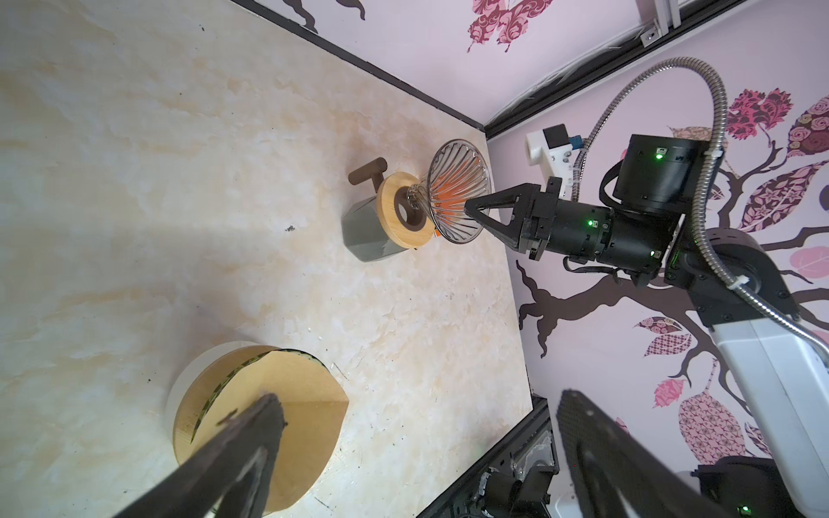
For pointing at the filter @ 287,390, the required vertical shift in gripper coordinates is down.
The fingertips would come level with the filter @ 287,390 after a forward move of 10.2 centimetres.
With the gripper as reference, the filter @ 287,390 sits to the left.
